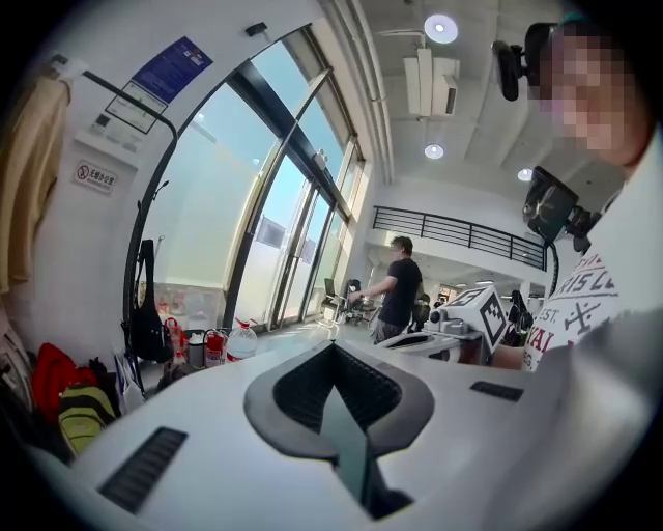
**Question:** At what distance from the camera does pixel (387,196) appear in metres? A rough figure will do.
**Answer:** 4.7 metres.

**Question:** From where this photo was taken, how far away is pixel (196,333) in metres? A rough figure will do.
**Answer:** 1.0 metres.

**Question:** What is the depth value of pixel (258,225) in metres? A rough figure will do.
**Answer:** 1.6 metres.

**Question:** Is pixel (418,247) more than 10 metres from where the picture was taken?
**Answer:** Nope.

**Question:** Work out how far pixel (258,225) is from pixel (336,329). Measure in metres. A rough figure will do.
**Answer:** 2.5 metres.

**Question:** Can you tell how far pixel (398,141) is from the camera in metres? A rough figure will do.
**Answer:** 3.5 metres.

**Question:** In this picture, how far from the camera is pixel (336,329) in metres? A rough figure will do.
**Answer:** 3.1 metres.

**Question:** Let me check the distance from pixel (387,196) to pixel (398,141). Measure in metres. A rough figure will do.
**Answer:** 1.7 metres.

